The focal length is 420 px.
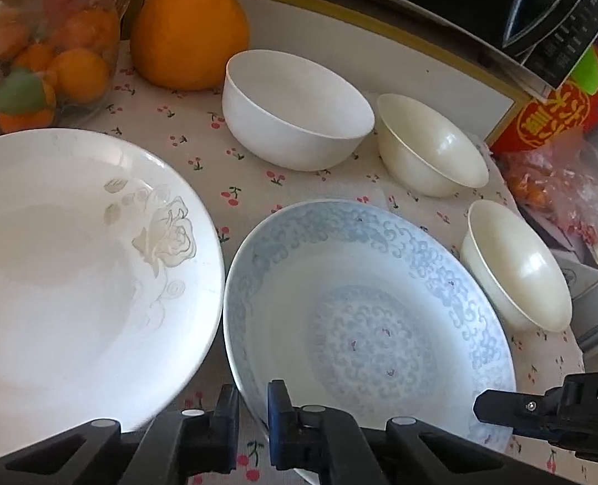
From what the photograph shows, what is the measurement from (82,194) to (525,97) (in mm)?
539

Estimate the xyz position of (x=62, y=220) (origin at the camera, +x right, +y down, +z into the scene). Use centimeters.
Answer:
(-12.0, -1.5, 18.8)

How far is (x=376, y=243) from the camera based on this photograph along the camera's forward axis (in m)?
0.24

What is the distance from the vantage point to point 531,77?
467mm

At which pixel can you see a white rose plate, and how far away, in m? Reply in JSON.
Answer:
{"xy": [33, 281], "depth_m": 0.164}

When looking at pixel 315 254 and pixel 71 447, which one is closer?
pixel 71 447

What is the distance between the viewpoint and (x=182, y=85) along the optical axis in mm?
287

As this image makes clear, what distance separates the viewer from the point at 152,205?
201 millimetres

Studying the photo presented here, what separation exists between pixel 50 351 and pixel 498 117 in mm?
566

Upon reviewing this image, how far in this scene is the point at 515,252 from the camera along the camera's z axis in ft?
1.02

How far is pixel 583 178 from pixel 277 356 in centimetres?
60.7

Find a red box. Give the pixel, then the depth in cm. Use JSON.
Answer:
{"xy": [556, 108], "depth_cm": 60.3}

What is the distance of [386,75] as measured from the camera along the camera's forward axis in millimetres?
438

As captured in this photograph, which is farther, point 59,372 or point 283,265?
point 283,265

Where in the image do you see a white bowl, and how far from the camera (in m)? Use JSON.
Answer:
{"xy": [294, 108], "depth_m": 0.317}

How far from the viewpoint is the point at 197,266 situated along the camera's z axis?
7.18 inches

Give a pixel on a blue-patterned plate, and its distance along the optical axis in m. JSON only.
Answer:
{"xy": [366, 320], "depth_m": 0.220}

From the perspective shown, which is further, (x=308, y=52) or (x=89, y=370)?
(x=308, y=52)

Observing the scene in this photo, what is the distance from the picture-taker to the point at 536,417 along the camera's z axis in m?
0.16

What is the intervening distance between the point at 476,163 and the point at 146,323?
308 millimetres

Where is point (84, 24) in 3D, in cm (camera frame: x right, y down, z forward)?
(-12.9, -14.5, 21.0)
